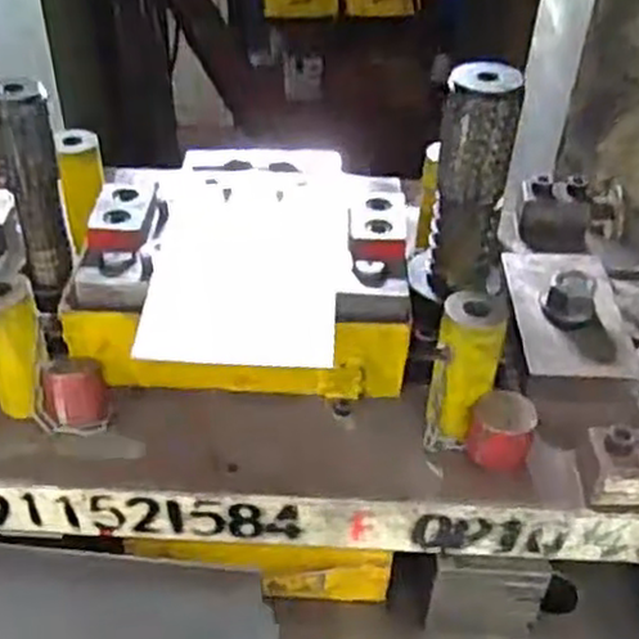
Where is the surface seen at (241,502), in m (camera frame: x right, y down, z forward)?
(-0.051, 0.118, 0.540)

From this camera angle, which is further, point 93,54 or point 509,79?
point 93,54

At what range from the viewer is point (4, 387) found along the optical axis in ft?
1.865

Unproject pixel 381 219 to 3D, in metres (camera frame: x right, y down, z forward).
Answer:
(0.042, -0.068, 0.617)

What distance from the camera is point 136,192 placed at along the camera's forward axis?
637 mm

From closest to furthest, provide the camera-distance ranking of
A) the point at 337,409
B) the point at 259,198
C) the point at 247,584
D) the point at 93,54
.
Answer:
the point at 247,584 → the point at 337,409 → the point at 259,198 → the point at 93,54

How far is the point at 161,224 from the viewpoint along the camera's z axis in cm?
62.1

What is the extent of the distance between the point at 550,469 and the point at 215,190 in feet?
1.054

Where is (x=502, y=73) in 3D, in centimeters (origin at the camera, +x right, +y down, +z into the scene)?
(11.4, -15.2, 56.9)

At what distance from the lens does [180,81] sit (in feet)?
7.848

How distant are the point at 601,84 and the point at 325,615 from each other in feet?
2.230

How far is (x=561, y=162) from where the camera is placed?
105.4cm

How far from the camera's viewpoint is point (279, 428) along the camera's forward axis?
22.95 inches

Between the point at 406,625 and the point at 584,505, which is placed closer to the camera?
the point at 584,505

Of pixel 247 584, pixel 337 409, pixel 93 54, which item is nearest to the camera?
pixel 247 584

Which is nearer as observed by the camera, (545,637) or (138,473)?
(138,473)

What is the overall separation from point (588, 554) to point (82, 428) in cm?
34.8

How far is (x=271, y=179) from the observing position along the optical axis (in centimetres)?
68.0

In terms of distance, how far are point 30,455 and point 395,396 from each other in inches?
9.90

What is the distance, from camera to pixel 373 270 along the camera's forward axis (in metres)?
0.586

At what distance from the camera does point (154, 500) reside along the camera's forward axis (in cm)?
53.9

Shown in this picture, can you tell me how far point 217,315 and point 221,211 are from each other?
12.4cm
